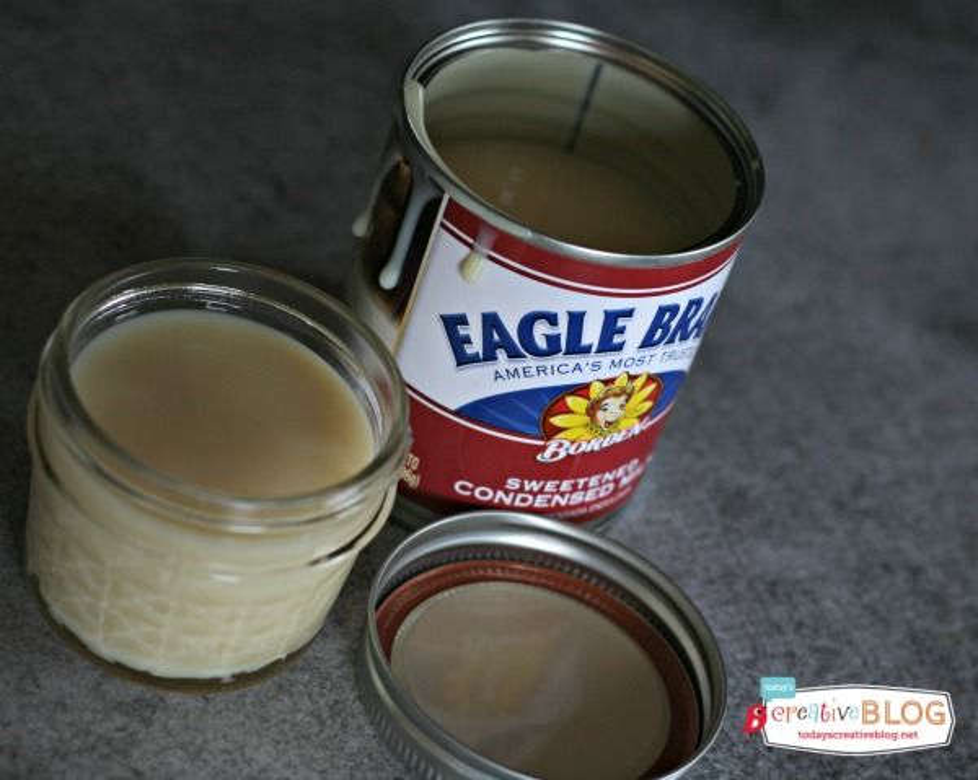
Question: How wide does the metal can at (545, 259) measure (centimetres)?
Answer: roughly 8 cm

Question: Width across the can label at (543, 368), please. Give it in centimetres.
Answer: Maybe 7 cm.

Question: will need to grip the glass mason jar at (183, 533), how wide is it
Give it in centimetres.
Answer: About 6 cm across.

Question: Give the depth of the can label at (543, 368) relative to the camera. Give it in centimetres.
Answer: Roughly 44 cm.

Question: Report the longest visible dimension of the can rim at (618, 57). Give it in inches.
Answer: 3 in or so.

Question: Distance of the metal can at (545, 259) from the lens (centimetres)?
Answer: Around 42 cm.

